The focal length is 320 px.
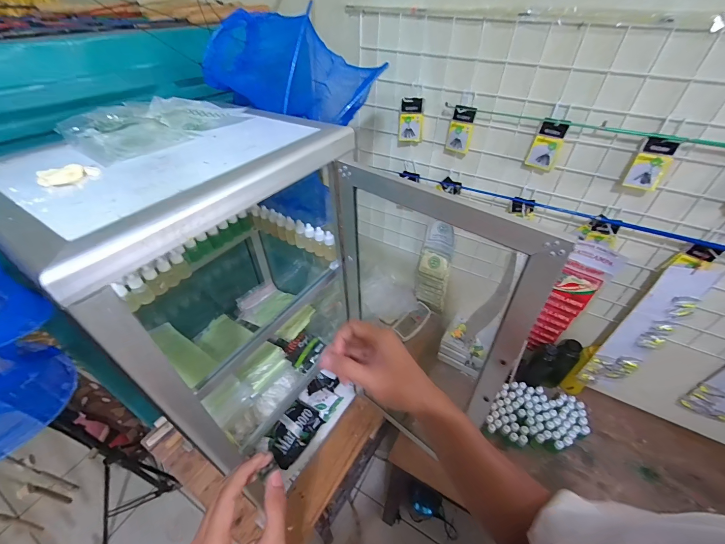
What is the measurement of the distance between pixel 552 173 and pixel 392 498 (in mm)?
1325

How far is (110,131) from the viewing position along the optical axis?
1.313 ft

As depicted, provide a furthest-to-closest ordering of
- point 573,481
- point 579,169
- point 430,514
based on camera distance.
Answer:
point 430,514 > point 573,481 > point 579,169

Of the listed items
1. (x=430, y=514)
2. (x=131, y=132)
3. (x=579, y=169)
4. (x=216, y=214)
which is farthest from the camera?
(x=430, y=514)

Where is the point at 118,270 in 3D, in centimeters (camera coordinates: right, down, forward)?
(-18.8, -0.1, 24.4)

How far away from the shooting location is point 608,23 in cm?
50.2

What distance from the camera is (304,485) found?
0.71 meters

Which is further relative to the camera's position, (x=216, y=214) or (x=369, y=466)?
(x=369, y=466)

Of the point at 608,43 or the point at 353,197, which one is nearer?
the point at 353,197

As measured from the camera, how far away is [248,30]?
1.679 feet

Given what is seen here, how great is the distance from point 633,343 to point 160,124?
1.05 metres

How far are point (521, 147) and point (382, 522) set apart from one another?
142.3cm

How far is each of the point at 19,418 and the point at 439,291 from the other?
2.976 feet

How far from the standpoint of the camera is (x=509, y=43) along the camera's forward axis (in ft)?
1.93

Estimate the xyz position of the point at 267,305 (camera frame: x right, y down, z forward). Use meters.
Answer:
(-0.224, 0.079, 0.745)

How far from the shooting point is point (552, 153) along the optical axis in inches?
25.42

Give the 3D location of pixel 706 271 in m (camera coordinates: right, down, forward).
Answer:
(0.669, 0.000, 0.614)

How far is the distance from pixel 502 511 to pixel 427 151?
712 mm

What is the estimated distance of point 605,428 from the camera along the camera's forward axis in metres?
0.86

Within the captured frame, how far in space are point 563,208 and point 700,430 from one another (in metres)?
0.73

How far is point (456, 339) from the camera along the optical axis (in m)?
0.98

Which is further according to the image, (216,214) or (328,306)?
(328,306)

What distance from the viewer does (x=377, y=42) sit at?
2.286 ft
